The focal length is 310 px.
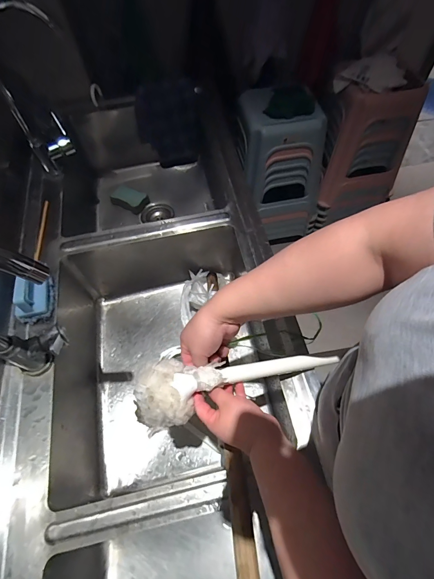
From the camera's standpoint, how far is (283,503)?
1.042ft

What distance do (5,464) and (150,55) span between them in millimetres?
1316

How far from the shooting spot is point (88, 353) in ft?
2.588

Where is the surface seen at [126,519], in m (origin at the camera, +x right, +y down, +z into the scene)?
(-0.136, 0.347, 0.463)

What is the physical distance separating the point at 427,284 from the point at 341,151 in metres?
1.231

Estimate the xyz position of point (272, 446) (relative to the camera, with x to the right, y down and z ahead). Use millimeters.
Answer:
(67, 188, 362)

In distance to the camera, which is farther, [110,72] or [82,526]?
[110,72]

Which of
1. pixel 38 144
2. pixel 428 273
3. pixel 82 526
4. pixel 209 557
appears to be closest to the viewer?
pixel 428 273

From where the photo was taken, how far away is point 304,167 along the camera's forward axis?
125.5 cm

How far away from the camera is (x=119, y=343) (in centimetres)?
84.4

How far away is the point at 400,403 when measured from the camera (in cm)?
21.3

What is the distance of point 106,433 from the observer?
73.0 cm

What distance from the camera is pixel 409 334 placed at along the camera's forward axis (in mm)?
220

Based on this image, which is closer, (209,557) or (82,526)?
(82,526)

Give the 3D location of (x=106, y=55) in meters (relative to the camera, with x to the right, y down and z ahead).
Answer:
(-0.404, -0.857, 1.168)

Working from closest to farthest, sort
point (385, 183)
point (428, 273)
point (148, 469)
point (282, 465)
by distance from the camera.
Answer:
point (428, 273)
point (282, 465)
point (148, 469)
point (385, 183)

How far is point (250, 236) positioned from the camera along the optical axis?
70.7 cm

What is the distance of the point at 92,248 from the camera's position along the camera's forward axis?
0.724 meters

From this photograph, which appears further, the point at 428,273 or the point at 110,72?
the point at 110,72

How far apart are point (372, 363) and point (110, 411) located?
0.676 m

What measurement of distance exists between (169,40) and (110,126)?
0.405 meters

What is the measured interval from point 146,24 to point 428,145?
1881mm

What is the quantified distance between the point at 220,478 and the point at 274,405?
10.75 inches
